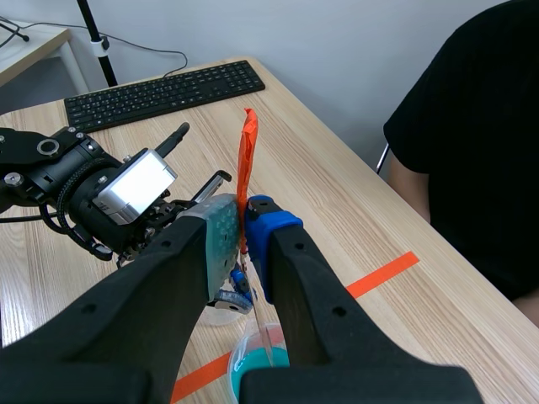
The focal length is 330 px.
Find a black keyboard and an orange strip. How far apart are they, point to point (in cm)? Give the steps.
Black keyboard: pixel (119, 105), depth ≈ 69.1 cm
Orange strip: pixel (212, 370), depth ≈ 38.8 cm
Difference across the image ≈ 47.7 cm
Depth difference = 69.1 - 38.8 = 30.3 cm
Total distance = sqrt(difference across the image^2 + depth difference^2) = sqrt(47.7^2 + 30.3^2) = 56.5 cm
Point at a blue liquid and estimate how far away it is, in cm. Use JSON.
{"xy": [255, 359], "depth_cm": 36.5}
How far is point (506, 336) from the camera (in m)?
0.424
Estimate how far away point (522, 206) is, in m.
0.502
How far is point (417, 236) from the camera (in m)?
0.520
